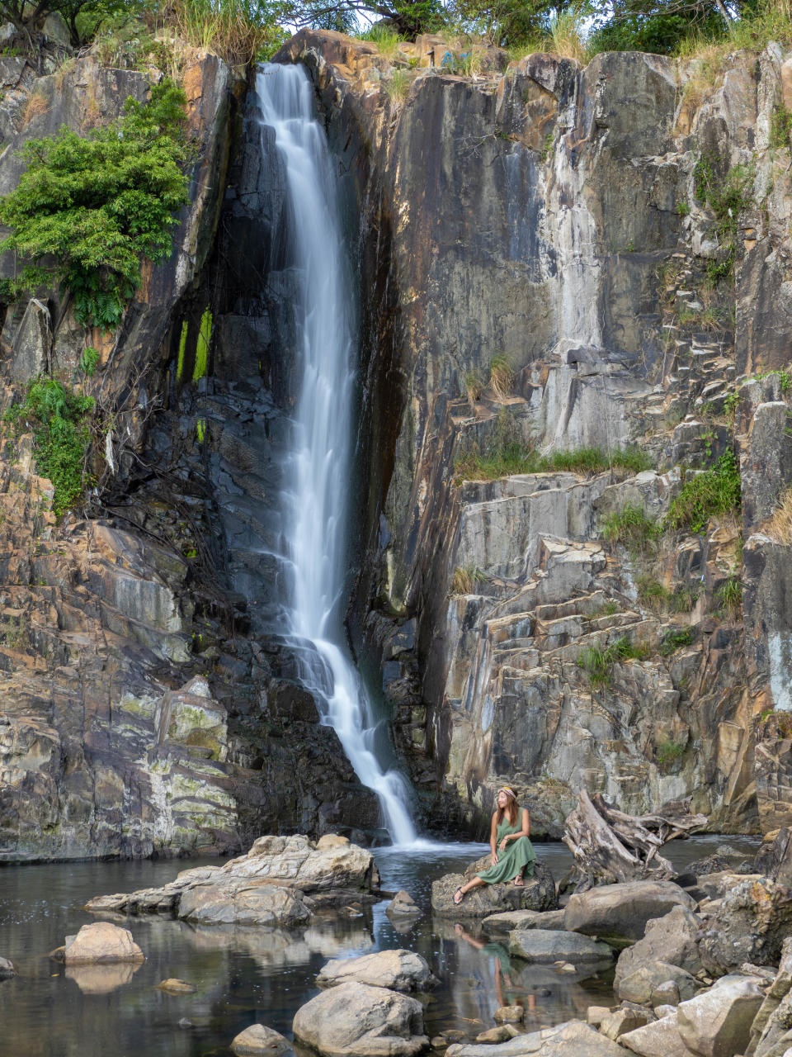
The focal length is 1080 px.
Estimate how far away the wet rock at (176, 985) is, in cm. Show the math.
Opposite edges: (159, 983), (195, 991)
Actual span ≈ 30.6 cm
Span in the image = sqrt((195 - 159)^2 + (991 - 983)^2) = 37 px
Distance = focal length * actual span / span in the image = 1080 * 30.6 / 37 = 893.2 cm
